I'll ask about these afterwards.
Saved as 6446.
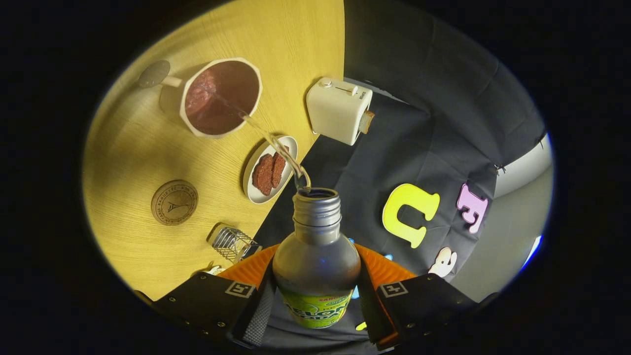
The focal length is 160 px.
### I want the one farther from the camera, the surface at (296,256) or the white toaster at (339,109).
white toaster at (339,109)

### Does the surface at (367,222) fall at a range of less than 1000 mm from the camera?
Yes.

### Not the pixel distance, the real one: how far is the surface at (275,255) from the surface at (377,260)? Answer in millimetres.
77

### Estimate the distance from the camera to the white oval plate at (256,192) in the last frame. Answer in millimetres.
394

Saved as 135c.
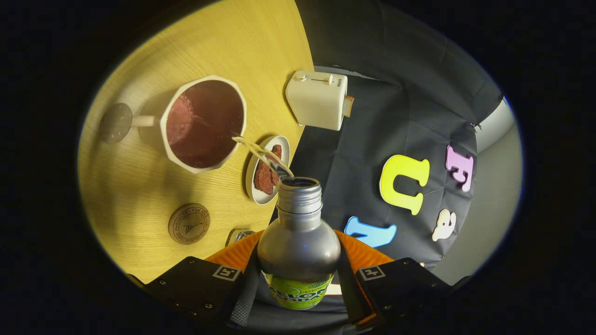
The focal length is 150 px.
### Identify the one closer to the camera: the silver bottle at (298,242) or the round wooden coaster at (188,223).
silver bottle

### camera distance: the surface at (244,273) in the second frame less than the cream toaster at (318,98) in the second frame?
Yes.

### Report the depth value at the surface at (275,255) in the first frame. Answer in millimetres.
106

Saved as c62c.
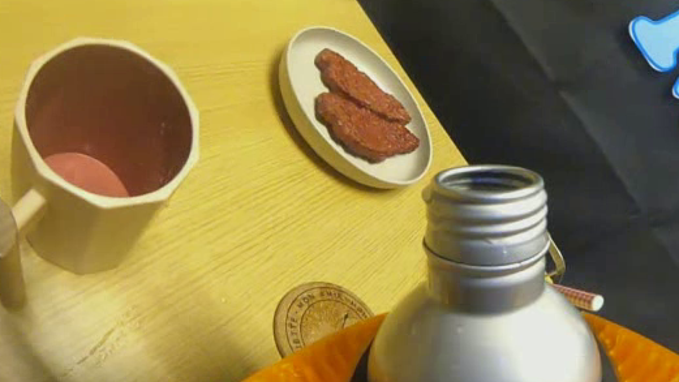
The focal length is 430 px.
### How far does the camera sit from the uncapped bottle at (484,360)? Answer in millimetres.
87

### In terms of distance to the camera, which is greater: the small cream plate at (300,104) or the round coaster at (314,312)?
small cream plate

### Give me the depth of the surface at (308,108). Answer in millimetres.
383

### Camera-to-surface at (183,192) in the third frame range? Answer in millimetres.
262

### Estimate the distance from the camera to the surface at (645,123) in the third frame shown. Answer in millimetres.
534

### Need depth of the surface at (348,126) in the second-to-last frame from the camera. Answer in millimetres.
694

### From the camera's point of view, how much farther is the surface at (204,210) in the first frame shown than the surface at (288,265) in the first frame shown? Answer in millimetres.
159

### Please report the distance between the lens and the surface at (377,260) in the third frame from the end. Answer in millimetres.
105

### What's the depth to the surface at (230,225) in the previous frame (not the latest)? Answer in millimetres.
307

